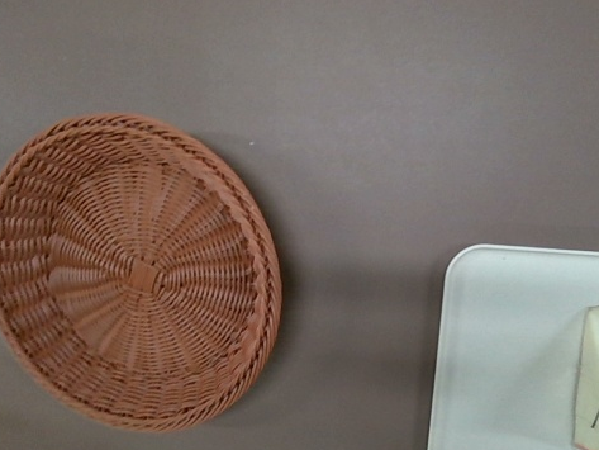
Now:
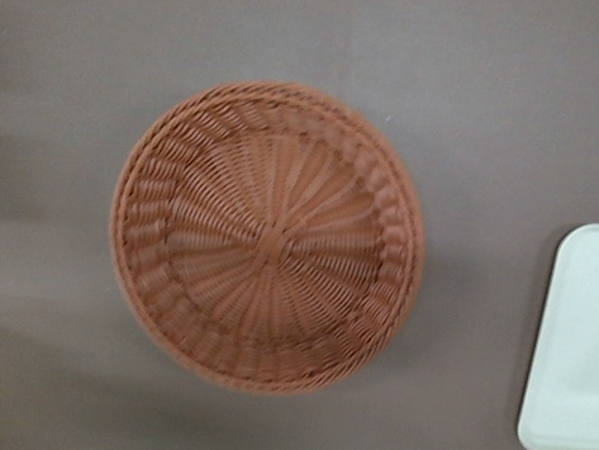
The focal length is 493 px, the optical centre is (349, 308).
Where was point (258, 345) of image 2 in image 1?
[143, 380]
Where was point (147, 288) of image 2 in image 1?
[23, 324]
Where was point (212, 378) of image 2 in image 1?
[87, 414]
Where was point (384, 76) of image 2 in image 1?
[243, 100]
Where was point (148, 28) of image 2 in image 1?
[16, 70]
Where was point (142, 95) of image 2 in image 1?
[17, 135]
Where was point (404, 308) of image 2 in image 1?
[266, 341]
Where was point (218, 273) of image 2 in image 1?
[99, 307]
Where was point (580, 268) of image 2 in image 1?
[476, 293]
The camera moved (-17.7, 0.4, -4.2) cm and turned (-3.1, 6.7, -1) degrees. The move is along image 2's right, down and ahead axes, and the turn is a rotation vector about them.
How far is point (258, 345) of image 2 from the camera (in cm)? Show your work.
Same point in image 1: (143, 380)
Lens distortion: small
With the camera's turn undone = (143, 380) rotated by (3.1, -6.7, 1) degrees = (72, 352)
Disparity in x = 72 - 258 = -186 px
Pixels from centre = 72 - 349 = -277 px
Depth = (focal length · move right - pixels from centre · move ahead) / disparity = (493 · (-17.7) - (-277) · (-4.2)) / (-186) = (-8726.1 - 1163.4) / (-186) = -9889.5 / (-186) = 53.2 cm
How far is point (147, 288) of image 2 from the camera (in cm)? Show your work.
Same point in image 1: (23, 324)
Lens distortion: small
With the camera's turn undone = (23, 324) rotated by (3.1, -6.7, 1) degrees = (-67, 291)
Disparity in x = -67 - 147 = -214 px
Pixels from centre = -67 - 349 = -416 px
Depth = (focal length · move right - pixels from centre · move ahead) / disparity = (493 · (-17.7) - (-416) · (-4.2)) / (-214) = (-8726.1 - 1747.2) / (-214) = -10473.3 / (-214) = 48.9 cm
